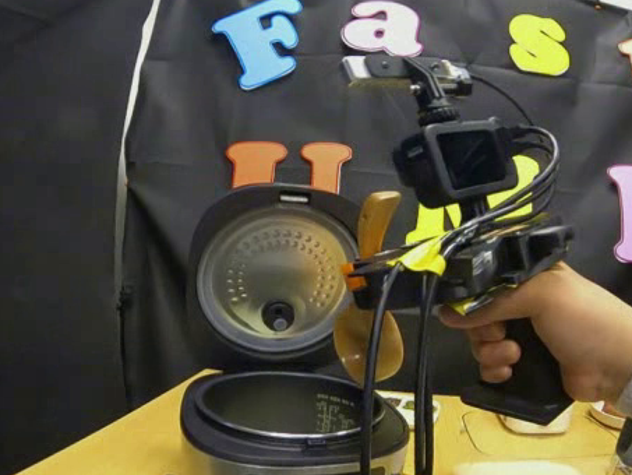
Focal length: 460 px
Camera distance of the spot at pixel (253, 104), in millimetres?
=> Maybe 1159 millimetres.
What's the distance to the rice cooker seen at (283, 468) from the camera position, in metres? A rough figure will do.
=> Looks like 0.31 metres.
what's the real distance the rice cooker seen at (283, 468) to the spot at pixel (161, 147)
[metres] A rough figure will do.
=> 1.04 metres or so.
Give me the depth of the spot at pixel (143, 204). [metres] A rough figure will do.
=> 1.12 metres.
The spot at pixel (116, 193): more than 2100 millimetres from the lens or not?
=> no
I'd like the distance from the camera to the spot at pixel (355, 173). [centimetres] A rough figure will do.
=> Maybe 110 centimetres.
